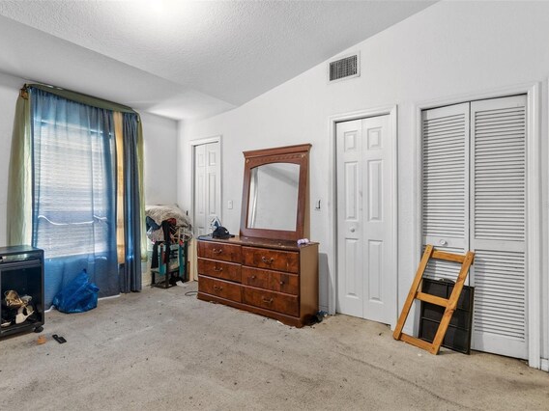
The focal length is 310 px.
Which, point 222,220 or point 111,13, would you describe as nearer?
point 111,13

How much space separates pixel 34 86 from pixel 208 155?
211 cm

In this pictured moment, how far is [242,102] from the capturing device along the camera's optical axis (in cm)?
394

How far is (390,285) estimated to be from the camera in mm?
2918

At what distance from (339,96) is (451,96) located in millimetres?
1031

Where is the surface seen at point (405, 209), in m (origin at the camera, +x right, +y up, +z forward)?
(1.18, -0.04, 2.80)

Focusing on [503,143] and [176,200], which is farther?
[176,200]

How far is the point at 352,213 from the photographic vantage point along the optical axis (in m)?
3.18

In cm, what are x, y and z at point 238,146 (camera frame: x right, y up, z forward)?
(-48, 78, 405)

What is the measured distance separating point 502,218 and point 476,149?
584 millimetres

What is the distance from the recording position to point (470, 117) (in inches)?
99.8

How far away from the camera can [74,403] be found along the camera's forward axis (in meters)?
1.78

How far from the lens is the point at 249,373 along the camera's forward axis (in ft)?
6.98

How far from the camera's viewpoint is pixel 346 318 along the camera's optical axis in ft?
10.3

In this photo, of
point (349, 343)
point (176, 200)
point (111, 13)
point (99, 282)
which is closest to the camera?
point (111, 13)

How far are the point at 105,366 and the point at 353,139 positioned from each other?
2887 mm

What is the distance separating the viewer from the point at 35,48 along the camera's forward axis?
2601 mm

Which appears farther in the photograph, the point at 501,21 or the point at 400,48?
the point at 400,48

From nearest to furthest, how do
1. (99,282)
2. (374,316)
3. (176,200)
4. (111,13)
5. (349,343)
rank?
(111,13) → (349,343) → (374,316) → (99,282) → (176,200)

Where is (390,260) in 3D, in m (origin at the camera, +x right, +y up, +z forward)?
(1.09, -0.51, 2.90)

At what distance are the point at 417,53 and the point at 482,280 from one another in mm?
1997

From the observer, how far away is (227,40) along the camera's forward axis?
269cm

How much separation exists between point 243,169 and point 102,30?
209 centimetres
